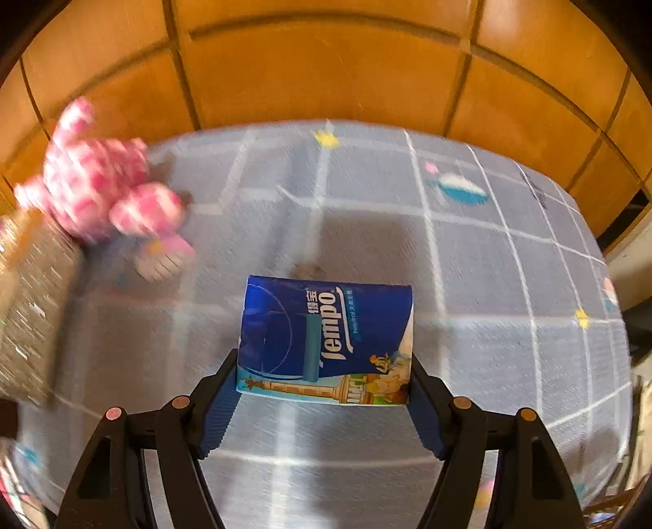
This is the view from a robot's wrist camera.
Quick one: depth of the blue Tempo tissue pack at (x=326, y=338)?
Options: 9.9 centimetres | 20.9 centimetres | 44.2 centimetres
9.9 centimetres
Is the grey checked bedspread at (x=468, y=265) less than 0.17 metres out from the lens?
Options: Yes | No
No
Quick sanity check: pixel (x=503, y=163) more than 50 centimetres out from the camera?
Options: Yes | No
No
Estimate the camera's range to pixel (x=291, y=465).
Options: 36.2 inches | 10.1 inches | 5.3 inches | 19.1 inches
5.3 inches
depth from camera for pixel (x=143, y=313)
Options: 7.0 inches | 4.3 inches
7.0 inches
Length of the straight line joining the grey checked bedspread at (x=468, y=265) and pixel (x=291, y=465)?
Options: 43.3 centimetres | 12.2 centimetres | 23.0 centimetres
23.0 centimetres
